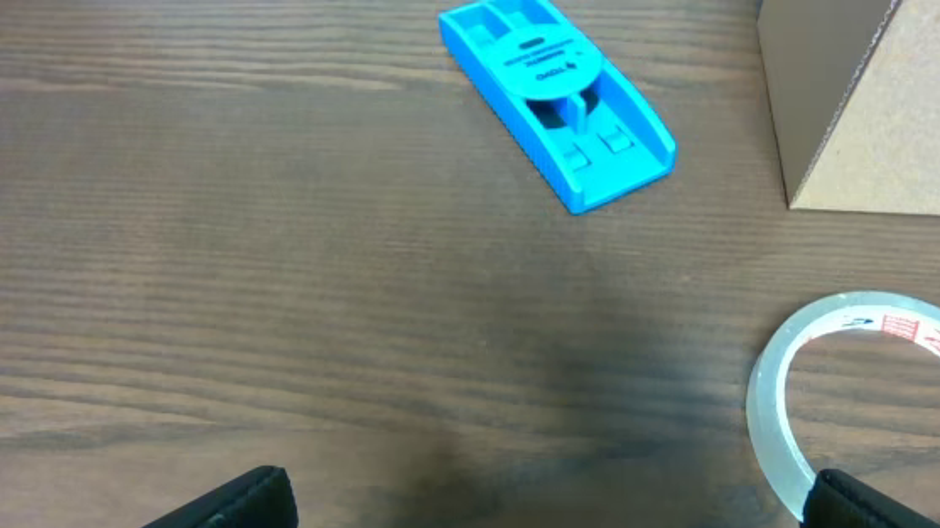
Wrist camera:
If the aim is to nudge the tape roll so it ends up nearer the blue eraser, should the gripper contact the tape roll on its left or right side from the camera's perspective? Format: JSON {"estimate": "right"}
Would a gripper nudging the tape roll straight to the image's vertical midline push it right or left? Format: JSON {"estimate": "left"}
